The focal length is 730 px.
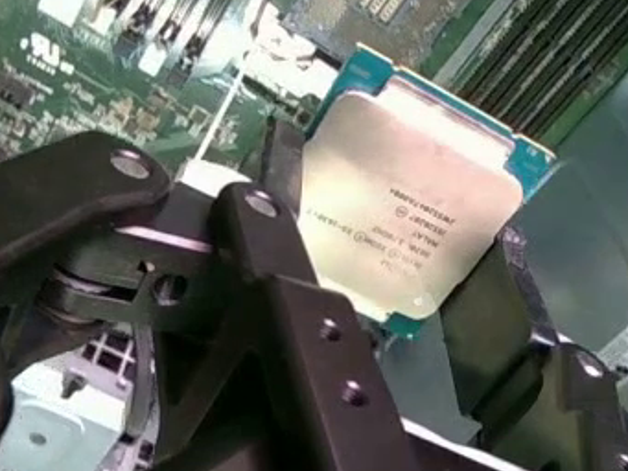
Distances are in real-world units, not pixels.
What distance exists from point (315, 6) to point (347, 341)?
0.647 feet

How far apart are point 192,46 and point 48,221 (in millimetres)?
195

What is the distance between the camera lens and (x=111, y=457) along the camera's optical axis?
29.9cm

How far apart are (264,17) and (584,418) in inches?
7.88

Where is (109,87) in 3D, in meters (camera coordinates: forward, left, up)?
(0.281, 0.078, 0.056)

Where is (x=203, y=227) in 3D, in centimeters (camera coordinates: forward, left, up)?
(11.0, 1.7, 0.1)

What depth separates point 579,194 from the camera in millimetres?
261

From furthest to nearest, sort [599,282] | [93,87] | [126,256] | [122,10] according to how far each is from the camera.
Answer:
[93,87]
[122,10]
[599,282]
[126,256]

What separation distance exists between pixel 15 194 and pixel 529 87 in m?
0.223

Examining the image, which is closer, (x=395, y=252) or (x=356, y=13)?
(x=395, y=252)

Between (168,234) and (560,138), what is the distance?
218 millimetres

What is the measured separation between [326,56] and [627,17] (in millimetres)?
107

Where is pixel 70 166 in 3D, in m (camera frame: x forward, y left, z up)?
(0.098, 0.032, 0.009)

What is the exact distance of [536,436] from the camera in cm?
10.7

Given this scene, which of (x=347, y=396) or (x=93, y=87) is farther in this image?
(x=93, y=87)

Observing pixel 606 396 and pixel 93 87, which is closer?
pixel 606 396

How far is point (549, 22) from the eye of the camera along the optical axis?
25.9 cm

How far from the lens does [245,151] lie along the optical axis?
0.963 ft

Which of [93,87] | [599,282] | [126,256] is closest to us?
[126,256]

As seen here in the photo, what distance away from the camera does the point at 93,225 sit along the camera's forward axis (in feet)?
0.313

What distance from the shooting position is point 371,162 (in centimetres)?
14.0

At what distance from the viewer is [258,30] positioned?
263mm

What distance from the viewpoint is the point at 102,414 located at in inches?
10.32
